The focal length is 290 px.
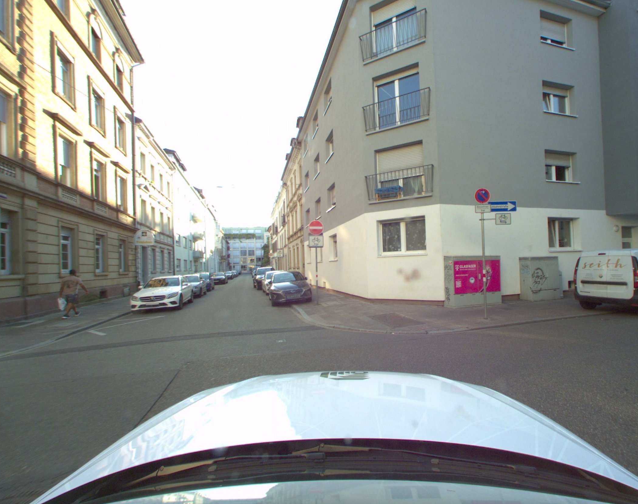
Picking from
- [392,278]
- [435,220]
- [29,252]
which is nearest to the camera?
[435,220]

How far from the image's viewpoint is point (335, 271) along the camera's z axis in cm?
1519

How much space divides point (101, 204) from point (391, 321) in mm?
16714

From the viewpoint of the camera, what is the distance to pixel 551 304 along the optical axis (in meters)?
9.20

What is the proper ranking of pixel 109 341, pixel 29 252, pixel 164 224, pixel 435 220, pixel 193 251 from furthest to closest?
pixel 193 251
pixel 164 224
pixel 29 252
pixel 435 220
pixel 109 341

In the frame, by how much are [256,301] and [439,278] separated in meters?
9.29

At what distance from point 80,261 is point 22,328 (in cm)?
571

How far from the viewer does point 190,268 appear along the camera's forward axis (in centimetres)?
4157

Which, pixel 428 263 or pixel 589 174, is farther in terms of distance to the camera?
pixel 589 174

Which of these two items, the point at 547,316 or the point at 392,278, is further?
the point at 392,278

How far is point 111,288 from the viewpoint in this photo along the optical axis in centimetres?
1740

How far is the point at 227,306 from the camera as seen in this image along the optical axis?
13.3 metres

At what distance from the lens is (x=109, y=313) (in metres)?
12.6

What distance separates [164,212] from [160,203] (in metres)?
1.78

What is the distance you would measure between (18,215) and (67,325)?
14.2 ft

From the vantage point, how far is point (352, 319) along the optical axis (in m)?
8.48

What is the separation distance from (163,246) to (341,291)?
2117 centimetres

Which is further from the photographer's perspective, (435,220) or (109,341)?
(435,220)

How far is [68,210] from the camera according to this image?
13.7 m

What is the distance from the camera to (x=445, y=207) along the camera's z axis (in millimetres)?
9693

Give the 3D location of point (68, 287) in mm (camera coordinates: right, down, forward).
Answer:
(-8934, 1256, 11247)

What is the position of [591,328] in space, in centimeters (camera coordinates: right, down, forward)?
(608, 168, 604)

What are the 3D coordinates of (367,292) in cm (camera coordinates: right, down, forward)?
(188, 153, 1105)
